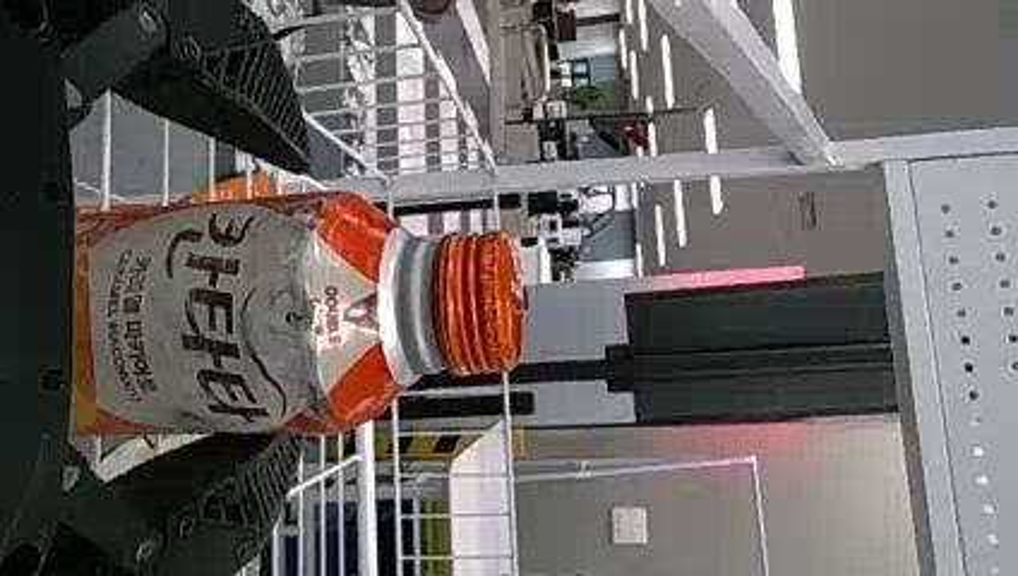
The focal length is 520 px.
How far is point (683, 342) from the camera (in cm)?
123.8
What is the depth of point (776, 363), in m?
1.194
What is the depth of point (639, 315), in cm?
127.7
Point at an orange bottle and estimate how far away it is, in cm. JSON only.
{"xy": [270, 308], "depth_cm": 11.4}
